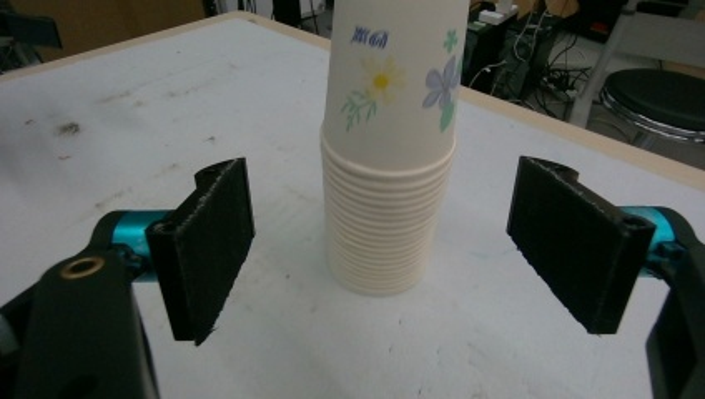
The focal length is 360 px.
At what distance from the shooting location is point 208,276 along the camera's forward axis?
0.08 m

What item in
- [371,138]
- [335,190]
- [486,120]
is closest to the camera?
[371,138]

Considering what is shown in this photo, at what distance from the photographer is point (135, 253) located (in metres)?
0.08

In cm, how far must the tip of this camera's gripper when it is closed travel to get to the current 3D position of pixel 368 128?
6.0

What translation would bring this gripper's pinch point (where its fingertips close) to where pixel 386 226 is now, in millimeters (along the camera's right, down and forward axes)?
(10, 8, 81)

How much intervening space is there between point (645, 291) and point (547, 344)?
0.09m

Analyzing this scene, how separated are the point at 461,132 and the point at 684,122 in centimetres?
78.2

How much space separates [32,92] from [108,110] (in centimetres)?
12.2

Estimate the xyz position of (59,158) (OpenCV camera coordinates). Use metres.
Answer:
(-0.283, -0.039, 0.346)

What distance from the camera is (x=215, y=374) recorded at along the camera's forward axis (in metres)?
0.20

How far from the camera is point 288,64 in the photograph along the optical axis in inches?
20.17

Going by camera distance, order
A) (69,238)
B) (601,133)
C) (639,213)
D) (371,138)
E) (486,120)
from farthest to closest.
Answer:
(601,133)
(486,120)
(69,238)
(371,138)
(639,213)

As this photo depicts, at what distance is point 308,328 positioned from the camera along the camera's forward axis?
225 mm

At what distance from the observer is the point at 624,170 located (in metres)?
0.34

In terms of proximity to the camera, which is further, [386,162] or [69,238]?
[69,238]

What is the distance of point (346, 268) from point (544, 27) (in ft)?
5.68

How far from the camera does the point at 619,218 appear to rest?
7.5 cm

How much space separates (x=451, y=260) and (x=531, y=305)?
5.9 cm

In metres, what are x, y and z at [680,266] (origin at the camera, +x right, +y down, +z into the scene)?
(0.064, 0.013, 0.070)

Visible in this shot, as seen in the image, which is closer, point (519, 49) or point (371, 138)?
point (371, 138)

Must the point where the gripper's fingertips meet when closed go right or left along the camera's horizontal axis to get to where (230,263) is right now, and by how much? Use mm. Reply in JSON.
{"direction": "left", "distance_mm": 41}

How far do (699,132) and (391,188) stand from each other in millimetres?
1003

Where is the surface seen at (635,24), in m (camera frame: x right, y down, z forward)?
(1.115, -0.688, 1.410)

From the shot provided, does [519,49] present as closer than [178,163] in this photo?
No

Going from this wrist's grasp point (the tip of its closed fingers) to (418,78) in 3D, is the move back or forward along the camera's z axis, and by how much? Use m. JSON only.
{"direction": "forward", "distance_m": 0.031}

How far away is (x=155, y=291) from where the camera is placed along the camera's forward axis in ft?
0.79

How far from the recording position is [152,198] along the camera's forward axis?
307 mm
